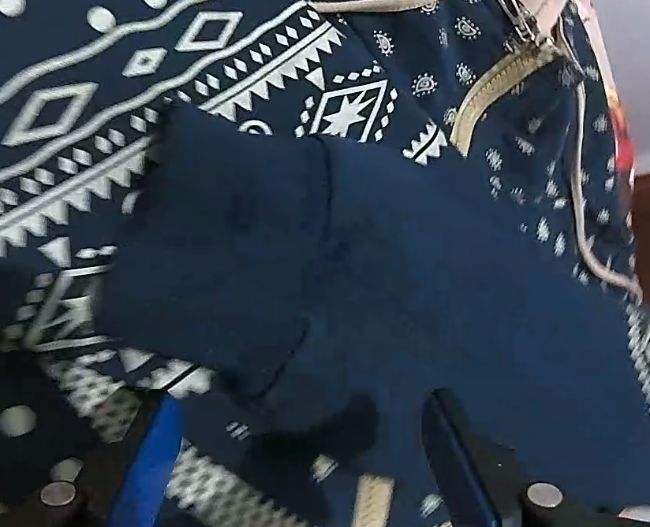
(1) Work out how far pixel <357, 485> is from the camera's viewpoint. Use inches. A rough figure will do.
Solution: 6 inches
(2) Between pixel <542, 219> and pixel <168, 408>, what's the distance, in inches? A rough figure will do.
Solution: 9 inches
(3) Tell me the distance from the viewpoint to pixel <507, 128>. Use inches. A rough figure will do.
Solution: 9 inches
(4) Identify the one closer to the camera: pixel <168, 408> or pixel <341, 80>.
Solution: pixel <168, 408>
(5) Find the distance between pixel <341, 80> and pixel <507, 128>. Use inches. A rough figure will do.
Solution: 4 inches
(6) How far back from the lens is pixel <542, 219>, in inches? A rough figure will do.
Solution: 10 inches
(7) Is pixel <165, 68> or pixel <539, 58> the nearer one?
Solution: pixel <165, 68>
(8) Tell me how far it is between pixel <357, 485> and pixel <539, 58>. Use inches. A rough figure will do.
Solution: 8 inches
